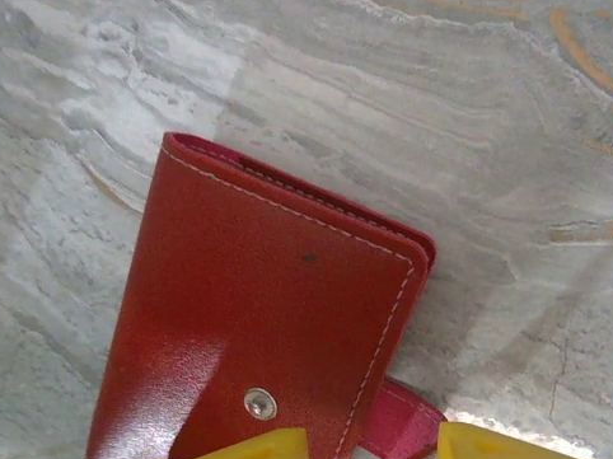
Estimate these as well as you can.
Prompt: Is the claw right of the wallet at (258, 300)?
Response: Yes

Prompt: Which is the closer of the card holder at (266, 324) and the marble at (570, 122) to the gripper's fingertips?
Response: card holder

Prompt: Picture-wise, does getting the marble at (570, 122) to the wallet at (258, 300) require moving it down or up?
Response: down

